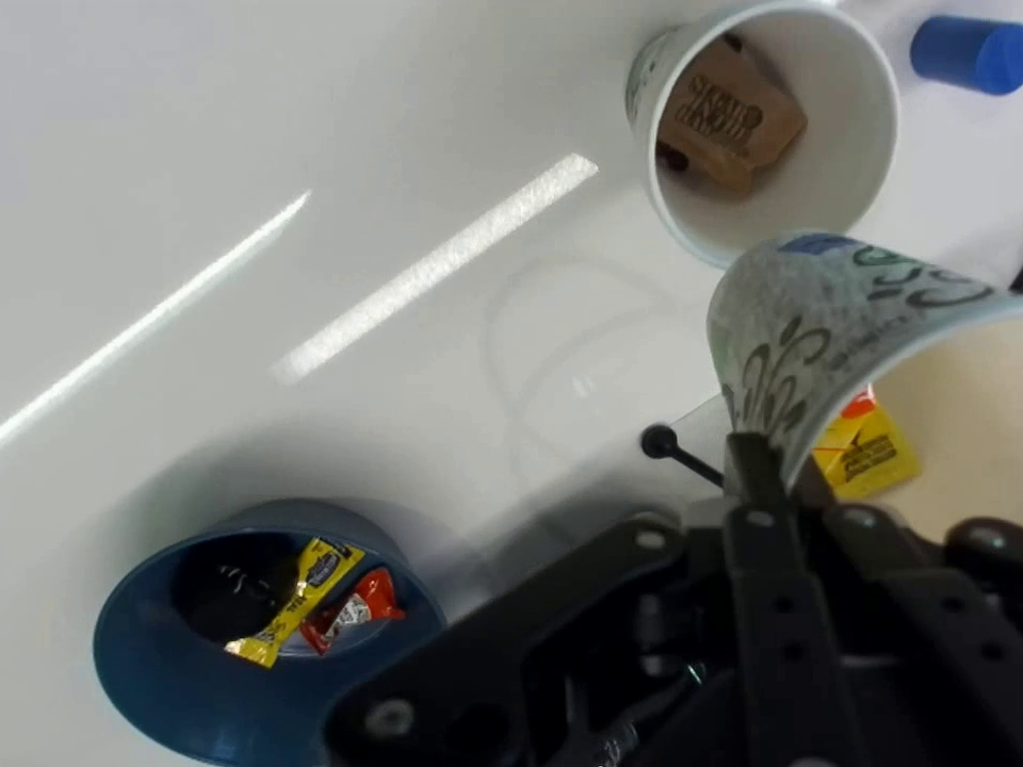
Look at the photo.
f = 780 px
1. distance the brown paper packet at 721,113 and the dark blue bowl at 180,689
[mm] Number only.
421
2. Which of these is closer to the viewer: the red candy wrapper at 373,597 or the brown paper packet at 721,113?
brown paper packet
